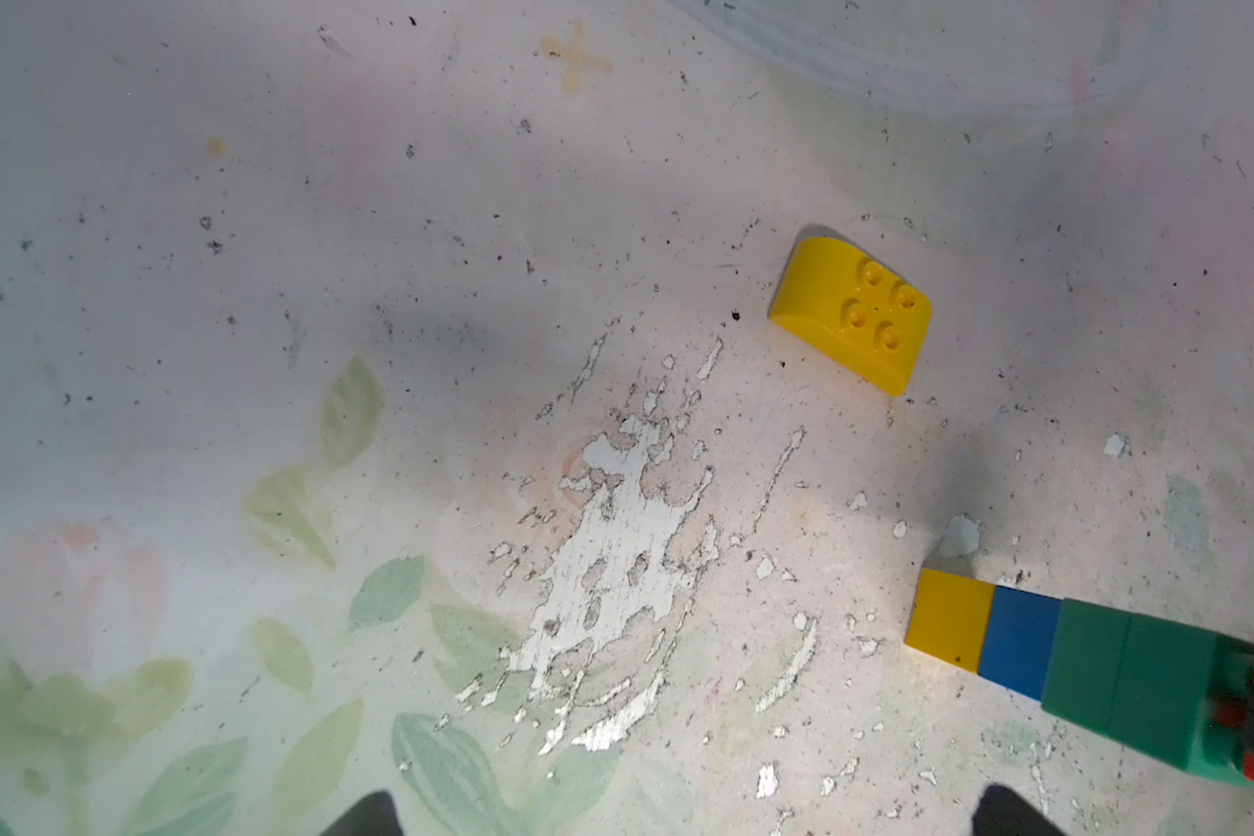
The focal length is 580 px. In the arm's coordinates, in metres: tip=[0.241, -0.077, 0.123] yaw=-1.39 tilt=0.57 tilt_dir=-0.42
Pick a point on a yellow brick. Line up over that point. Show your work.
Yellow brick: at (850, 313)
Going straight down, the gripper lands at: (575, 622)
Error right in the image ≈ 0.096 m
Error up in the image ≈ 0.100 m
Image right, in the arm's axes = (cos(yaw), sin(yaw)) = (cos(-1.39), sin(-1.39)) = (0.180, -0.984)
Image up, in the arm's axes = (-sin(yaw), cos(yaw)) = (0.984, 0.180)
Move = error right * image right + error up * image up = 0.096 * (0.180, -0.984) + 0.100 * (0.984, 0.180) = (0.116, -0.076) m
Target = tip + move = (0.241, -0.077) + (0.116, -0.076) = (0.357, -0.153) m
Length of the move = sqrt(0.116^2 + (-0.076)^2) = 0.139 m
Lined up to begin with (within 0.02 m)? 0.139 >= 0.02, so no
